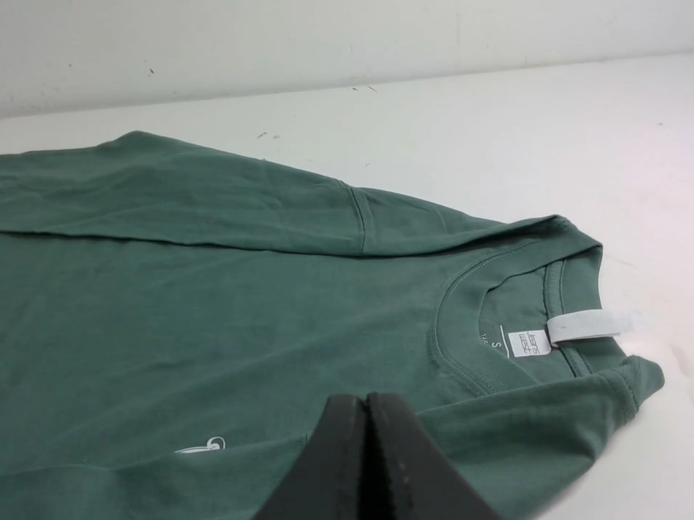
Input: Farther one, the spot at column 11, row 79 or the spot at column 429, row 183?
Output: the spot at column 11, row 79
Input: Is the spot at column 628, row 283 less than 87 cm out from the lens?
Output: yes
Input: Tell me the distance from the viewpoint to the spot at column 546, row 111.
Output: 63.6 cm
